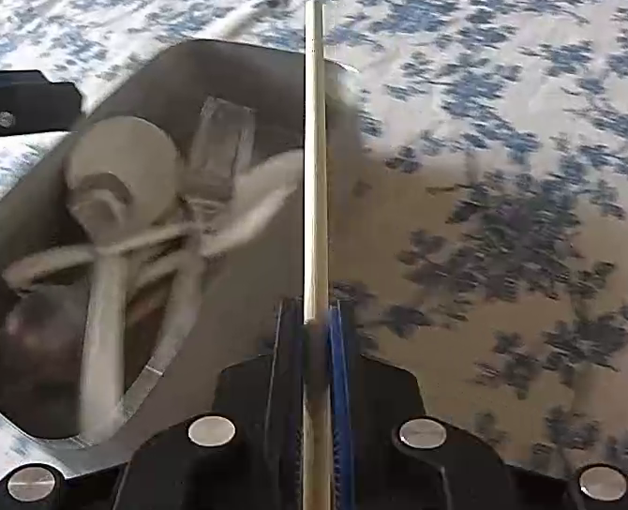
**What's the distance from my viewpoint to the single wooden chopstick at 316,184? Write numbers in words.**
fifteen centimetres

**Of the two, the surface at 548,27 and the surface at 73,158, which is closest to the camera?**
the surface at 73,158

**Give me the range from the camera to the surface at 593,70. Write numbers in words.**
thirty-two centimetres

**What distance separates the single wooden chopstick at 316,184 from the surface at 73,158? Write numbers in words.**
sixteen centimetres

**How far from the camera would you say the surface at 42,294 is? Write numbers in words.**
twenty-two centimetres

